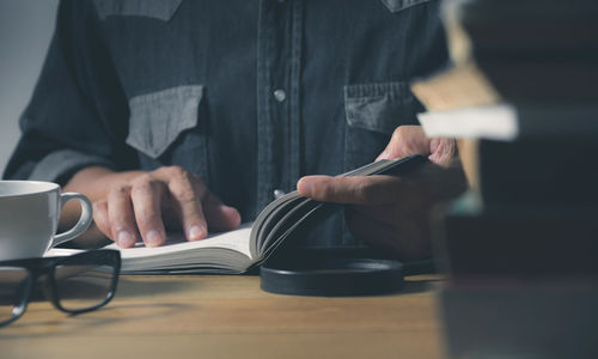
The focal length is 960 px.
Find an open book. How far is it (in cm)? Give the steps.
Location: (240, 238)
Endpoints: (47, 253), (423, 159)
Apparent size = √((423 - 47)² + (253 - 159)²) = 388 px
True size ≈ 25.2 cm
Distance from the camera = focal length × true size / apparent size = 960 × 25.2 / 388 = 62.4 cm
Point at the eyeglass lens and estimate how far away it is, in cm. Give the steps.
Location: (83, 285)
Endpoints: (56, 290), (111, 279)
Apparent size = √((111 - 56)² + (290 - 279)²) = 56 px
True size ≈ 3.4 cm
Distance from the camera = focal length × true size / apparent size = 960 × 3.4 / 56 = 58.3 cm
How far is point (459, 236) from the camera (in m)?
0.384
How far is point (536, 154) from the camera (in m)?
0.386
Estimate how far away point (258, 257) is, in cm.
60.8
